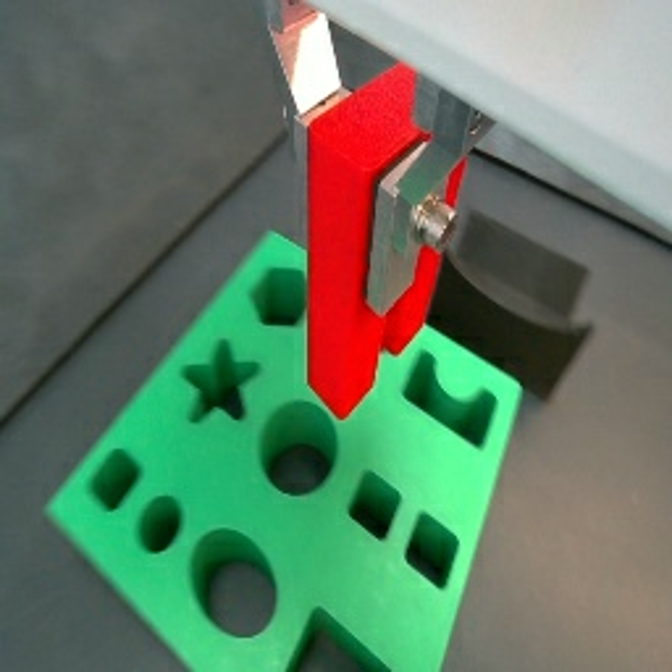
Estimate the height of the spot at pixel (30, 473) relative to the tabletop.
Its height is 0.0 cm.
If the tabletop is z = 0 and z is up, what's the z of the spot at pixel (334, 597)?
Its height is 5.0 cm.
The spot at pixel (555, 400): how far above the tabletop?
It's 0.0 cm up.
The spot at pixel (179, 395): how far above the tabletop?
It's 5.0 cm up.
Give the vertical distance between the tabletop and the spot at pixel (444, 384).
Its height is 4.9 cm.
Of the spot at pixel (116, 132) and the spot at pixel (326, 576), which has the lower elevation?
The spot at pixel (326, 576) is lower.
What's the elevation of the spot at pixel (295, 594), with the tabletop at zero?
Its height is 5.0 cm.
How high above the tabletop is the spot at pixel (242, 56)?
It's 6.5 cm up.
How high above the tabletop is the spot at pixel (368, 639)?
It's 5.0 cm up.
